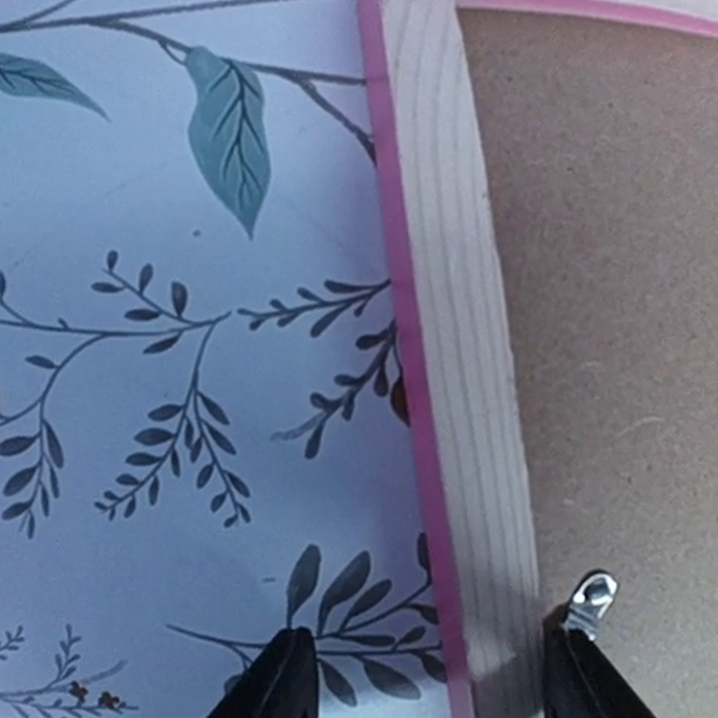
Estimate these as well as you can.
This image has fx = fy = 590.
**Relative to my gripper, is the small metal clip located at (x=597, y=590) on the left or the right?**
right

